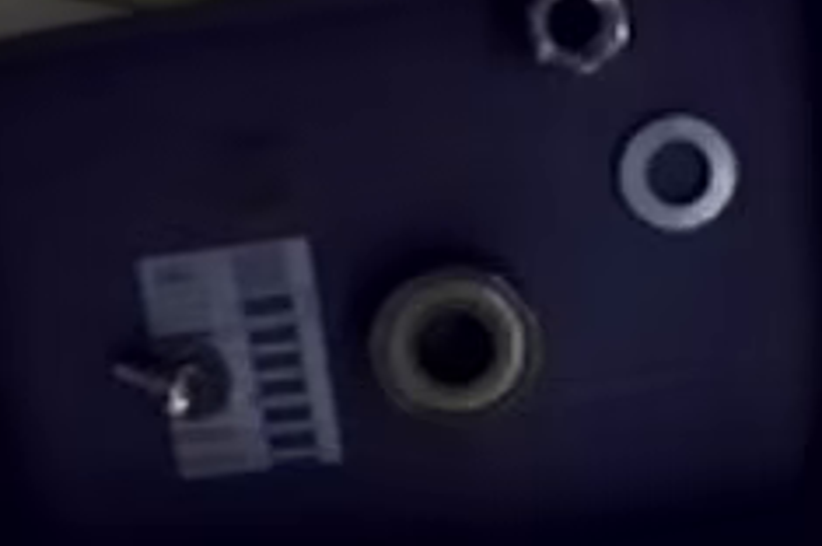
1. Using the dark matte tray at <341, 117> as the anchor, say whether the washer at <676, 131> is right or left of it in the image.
right
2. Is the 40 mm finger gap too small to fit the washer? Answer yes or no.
no
